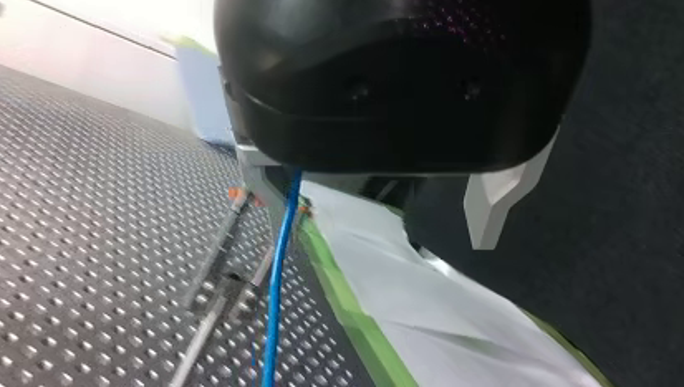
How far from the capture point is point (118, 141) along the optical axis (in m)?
0.65

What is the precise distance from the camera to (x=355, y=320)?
0.50 m

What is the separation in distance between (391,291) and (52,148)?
1.368 feet

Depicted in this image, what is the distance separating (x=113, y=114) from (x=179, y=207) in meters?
0.27

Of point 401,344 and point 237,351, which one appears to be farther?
point 401,344

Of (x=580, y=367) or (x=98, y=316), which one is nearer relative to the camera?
(x=98, y=316)

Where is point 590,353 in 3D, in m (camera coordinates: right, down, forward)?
(0.372, 0.239, 0.746)

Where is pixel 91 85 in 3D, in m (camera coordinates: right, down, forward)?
(-0.541, -0.235, 1.108)

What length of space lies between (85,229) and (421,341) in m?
0.34

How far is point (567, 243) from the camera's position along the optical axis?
31.06 inches

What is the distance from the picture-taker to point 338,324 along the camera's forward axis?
47.7 cm

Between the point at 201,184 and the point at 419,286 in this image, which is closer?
the point at 201,184

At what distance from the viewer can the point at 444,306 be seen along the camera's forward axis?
0.67 meters

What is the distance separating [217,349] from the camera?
1.205ft

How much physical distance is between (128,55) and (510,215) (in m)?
0.86

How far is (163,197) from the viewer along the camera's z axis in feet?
1.83

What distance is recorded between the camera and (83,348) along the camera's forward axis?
31.4 cm
